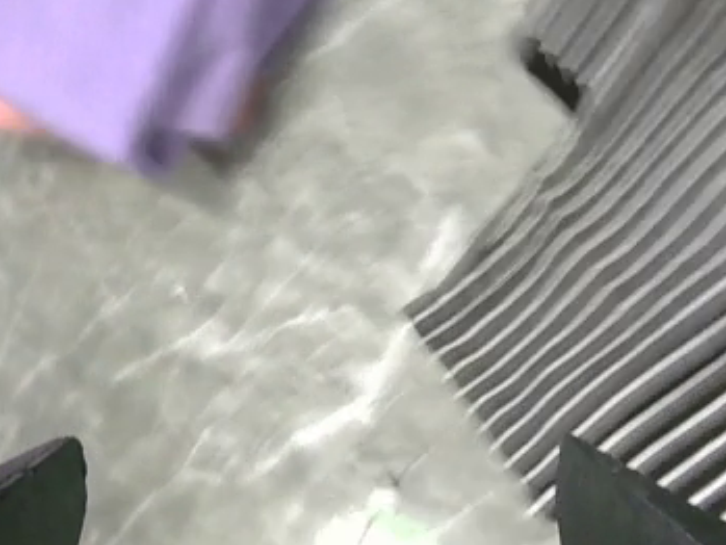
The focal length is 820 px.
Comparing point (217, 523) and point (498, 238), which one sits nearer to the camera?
point (498, 238)

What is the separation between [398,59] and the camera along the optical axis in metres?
0.412

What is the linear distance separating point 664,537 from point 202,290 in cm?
37.0

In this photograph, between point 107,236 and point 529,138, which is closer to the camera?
point 529,138

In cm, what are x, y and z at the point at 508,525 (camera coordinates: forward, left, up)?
(30.5, -5.6, -9.6)

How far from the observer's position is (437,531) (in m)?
0.321

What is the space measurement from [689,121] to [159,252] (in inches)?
11.49

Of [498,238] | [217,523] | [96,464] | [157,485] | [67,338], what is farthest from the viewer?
[67,338]

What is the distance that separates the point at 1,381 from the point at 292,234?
25.1 centimetres

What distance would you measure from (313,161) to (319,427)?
0.455ft

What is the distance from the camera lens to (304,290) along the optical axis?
40.2 centimetres

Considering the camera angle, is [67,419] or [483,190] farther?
[67,419]

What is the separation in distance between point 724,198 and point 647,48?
0.241 ft

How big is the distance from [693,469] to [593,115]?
0.147m

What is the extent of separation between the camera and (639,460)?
0.286 meters

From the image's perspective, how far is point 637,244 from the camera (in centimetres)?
31.3

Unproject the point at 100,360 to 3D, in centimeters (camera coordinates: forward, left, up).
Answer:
(47.7, 15.5, -5.2)

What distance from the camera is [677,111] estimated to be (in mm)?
321

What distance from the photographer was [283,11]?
0.441 metres

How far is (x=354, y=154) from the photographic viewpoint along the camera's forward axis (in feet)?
1.346

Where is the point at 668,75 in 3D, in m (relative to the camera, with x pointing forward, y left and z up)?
(0.328, -0.118, 0.076)

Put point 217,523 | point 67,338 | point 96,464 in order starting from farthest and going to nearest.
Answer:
point 67,338
point 96,464
point 217,523

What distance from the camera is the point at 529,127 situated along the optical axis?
35.7 centimetres
